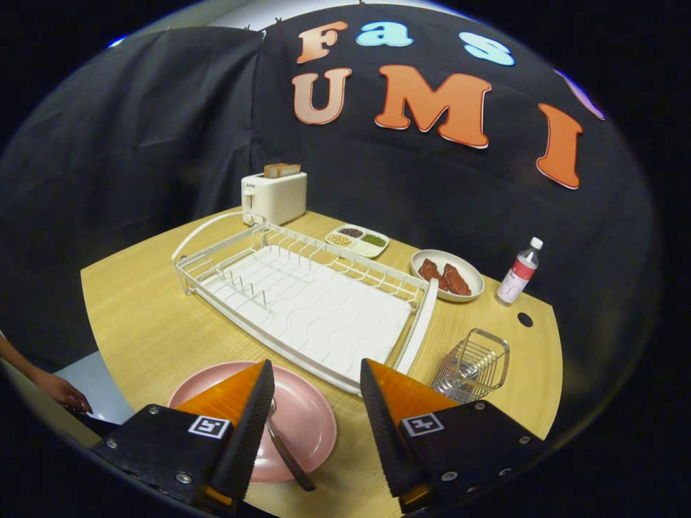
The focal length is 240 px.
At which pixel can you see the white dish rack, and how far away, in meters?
[309, 303], 0.382 meters

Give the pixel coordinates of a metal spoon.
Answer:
(283, 450)

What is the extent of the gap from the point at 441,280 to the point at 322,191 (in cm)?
61.1

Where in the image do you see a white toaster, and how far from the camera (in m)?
(273,197), 0.569 m

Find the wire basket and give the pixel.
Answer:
[471,366]

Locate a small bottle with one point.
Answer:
[520, 271]

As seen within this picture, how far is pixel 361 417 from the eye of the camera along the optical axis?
0.693ft

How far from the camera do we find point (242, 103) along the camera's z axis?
760 millimetres

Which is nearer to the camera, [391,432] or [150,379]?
[391,432]

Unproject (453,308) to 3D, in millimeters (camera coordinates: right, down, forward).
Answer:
(225, 112, 442)

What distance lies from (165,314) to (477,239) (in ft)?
2.564

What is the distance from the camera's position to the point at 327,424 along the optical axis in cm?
18.8

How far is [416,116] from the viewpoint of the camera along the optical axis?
545 mm

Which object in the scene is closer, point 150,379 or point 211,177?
point 150,379

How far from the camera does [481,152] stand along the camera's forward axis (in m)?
0.500

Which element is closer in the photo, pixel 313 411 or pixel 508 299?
pixel 313 411

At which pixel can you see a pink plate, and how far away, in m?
[300, 417], 0.194 m

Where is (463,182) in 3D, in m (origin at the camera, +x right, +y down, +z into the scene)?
(0.339, -0.248, 0.577)

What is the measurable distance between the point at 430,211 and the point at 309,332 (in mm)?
550

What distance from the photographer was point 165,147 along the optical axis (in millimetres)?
603

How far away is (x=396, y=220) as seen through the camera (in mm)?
759

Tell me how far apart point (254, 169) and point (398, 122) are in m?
0.720

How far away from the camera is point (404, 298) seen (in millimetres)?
426
